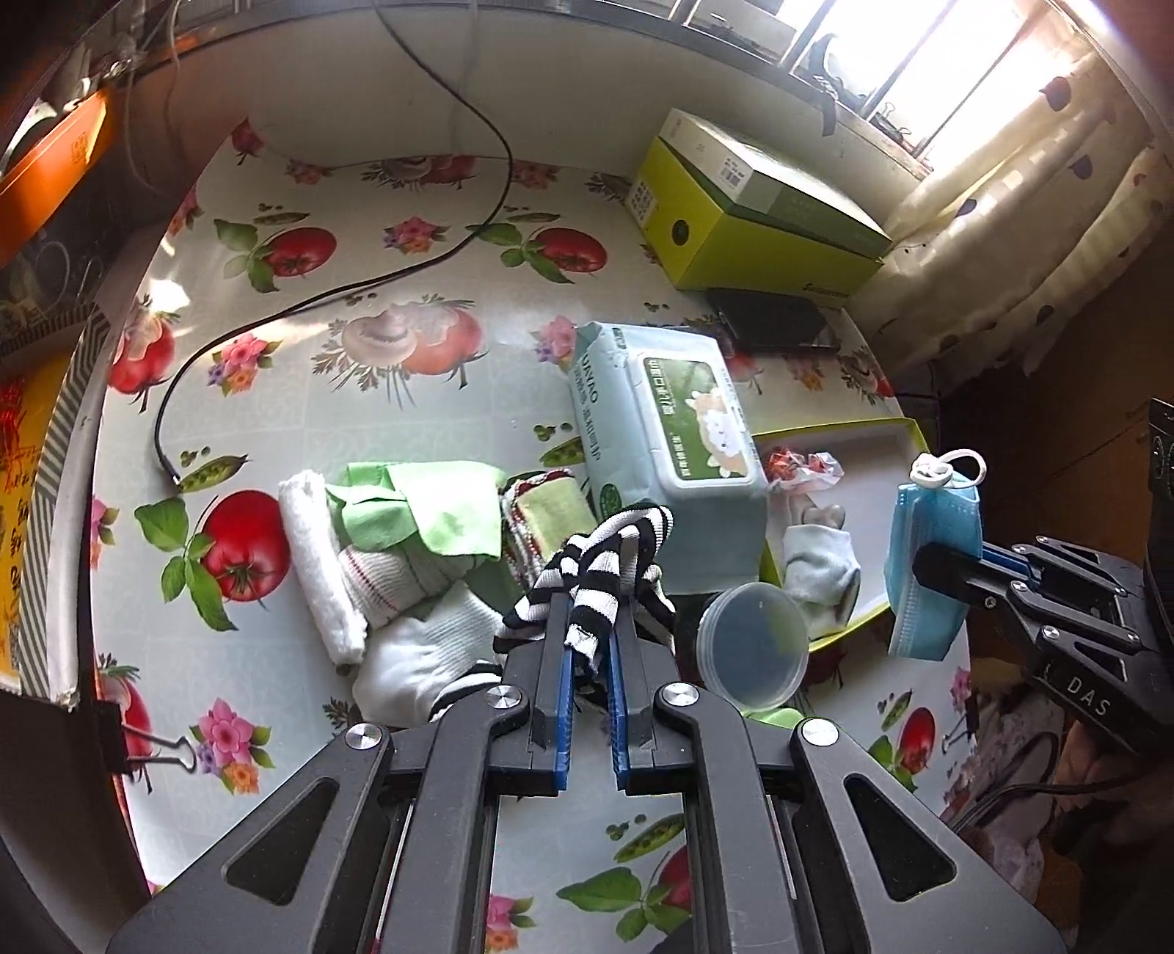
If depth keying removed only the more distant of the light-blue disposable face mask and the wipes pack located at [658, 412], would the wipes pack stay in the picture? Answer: no
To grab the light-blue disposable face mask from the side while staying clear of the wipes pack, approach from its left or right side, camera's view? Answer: right
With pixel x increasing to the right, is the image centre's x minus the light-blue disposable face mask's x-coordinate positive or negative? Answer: negative
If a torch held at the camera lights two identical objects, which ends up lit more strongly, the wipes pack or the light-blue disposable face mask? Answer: the light-blue disposable face mask
